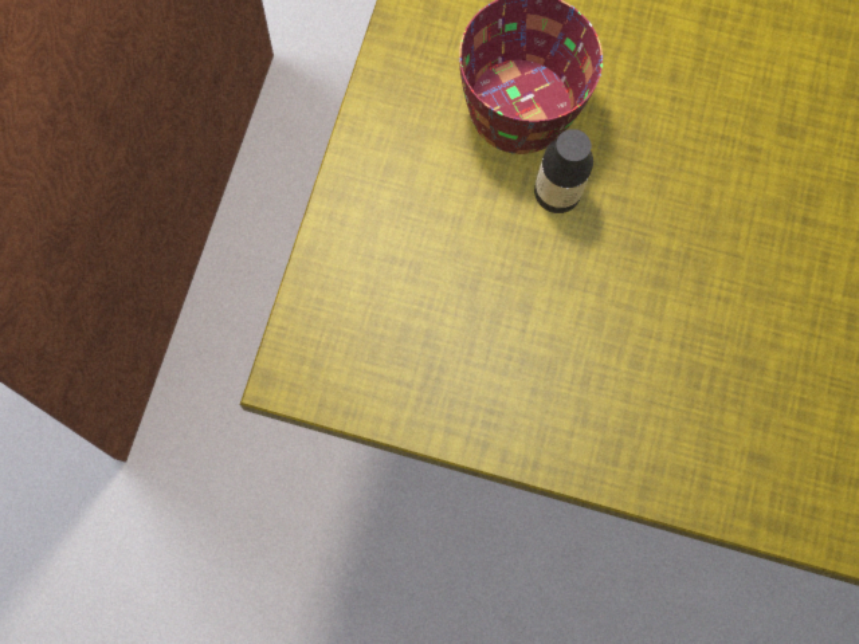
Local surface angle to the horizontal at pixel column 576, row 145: 0 degrees
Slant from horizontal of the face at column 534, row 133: 83 degrees
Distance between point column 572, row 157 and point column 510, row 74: 16.6 cm
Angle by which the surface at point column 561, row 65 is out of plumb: 11 degrees
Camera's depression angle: 74 degrees
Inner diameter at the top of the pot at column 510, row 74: 12.4 cm
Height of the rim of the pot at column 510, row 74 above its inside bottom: 9.3 cm
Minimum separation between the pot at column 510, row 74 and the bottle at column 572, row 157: 1.0 cm
